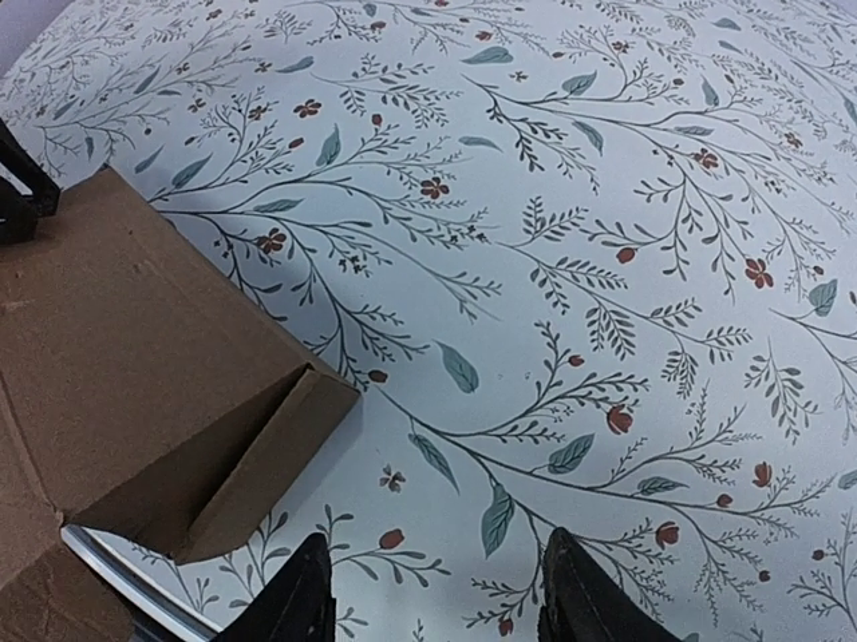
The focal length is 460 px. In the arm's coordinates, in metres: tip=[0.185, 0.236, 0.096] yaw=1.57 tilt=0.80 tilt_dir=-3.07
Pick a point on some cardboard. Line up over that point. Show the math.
Cardboard: at (165, 411)
Going straight down, the gripper lands at: (451, 522)
Error right in the picture ≈ -0.077 m
Error up in the picture ≈ 0.033 m
Picture right, in the arm's axes = (cos(yaw), sin(yaw)) = (cos(1.57), sin(1.57)) = (0.001, 1.000)
Picture up, in the arm's axes = (-sin(yaw), cos(yaw)) = (-1.000, 0.001)
Move = error right × picture right + error up × picture up = -0.077 × (0.001, 1.000) + 0.033 × (-1.000, 0.001) = (-0.033, -0.077) m
New position = tip + move = (0.185, 0.236) + (-0.033, -0.077) = (0.152, 0.159) m
Distance to move = √((-0.033)² + (-0.077)²) = 0.084 m
Lined up before the move (within 0.02 m)? 0.084 ≥ 0.02, so no
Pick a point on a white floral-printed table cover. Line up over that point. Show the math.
White floral-printed table cover: at (557, 224)
Going straight down, the gripper lands at: (451, 522)
Error right in the picture ≈ 0.057 m
Error up in the picture ≈ 0.135 m
Picture right, in the arm's axes = (cos(yaw), sin(yaw)) = (cos(1.57), sin(1.57)) = (0.001, 1.000)
Picture up, in the arm's axes = (-sin(yaw), cos(yaw)) = (-1.000, 0.001)
Move = error right × picture right + error up × picture up = 0.057 × (0.001, 1.000) + 0.135 × (-1.000, 0.001) = (-0.135, 0.057) m
New position = tip + move = (0.185, 0.236) + (-0.135, 0.057) = (0.050, 0.293) m
Distance to move = √((-0.135)² + 0.057²) = 0.147 m
Lined up before the move (within 0.02 m)? 0.147 ≥ 0.02, so no
